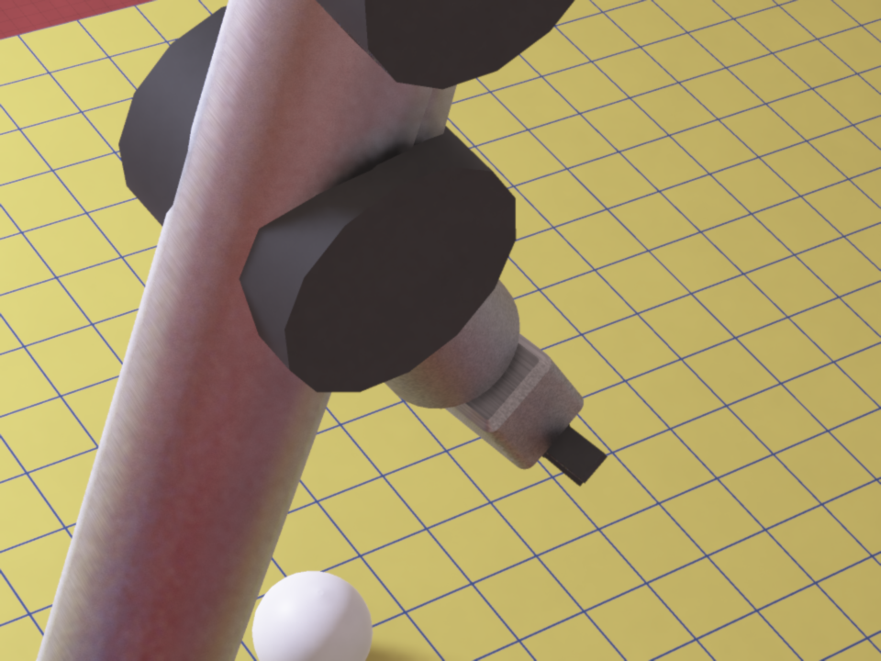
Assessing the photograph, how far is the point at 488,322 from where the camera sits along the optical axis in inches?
38.70

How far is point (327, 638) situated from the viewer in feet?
4.545

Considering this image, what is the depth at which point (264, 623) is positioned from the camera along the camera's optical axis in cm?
139.8

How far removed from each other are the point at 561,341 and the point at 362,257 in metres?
0.856

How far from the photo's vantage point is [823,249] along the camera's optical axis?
1.823 m

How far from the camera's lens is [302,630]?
1385mm

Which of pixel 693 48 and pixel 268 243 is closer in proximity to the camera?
pixel 268 243

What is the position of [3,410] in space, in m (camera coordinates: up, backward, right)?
(-0.053, -1.559, -0.288)

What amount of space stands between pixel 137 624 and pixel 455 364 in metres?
0.169

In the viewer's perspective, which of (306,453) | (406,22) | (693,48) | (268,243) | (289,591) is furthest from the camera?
(693,48)

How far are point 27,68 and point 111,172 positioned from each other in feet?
0.442

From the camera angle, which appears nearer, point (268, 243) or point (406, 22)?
point (406, 22)

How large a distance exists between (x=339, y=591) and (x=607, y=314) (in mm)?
408

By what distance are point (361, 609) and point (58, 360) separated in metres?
0.323

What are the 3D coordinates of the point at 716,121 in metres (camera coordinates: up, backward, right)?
(0.170, -1.920, 0.224)

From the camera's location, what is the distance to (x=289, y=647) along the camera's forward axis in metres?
1.386

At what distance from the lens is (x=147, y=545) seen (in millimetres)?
943

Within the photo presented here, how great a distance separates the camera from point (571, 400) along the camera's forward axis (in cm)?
103.8

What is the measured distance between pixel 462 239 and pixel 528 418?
0.521 ft

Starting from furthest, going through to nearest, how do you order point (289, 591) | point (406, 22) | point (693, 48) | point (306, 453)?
point (693, 48)
point (289, 591)
point (306, 453)
point (406, 22)

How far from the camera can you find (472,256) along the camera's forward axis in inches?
35.15

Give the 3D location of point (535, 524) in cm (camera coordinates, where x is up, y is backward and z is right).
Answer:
(-12.8, -156.3, 6.3)
